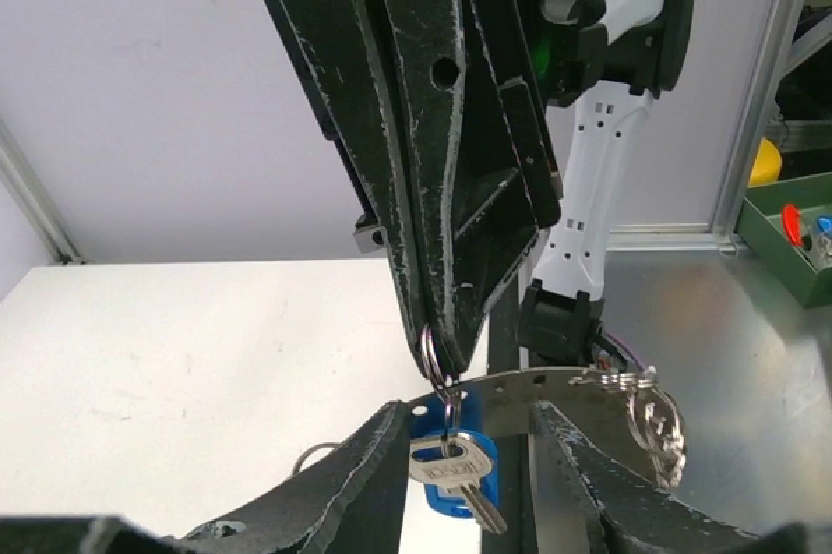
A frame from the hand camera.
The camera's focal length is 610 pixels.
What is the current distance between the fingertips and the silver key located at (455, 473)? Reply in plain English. I'd put it at 0.027m.
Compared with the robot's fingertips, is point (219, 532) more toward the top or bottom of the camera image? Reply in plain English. Point (219, 532) is nearer the bottom of the camera image than the robot's fingertips.
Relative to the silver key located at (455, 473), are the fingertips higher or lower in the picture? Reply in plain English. The fingertips are higher in the picture.
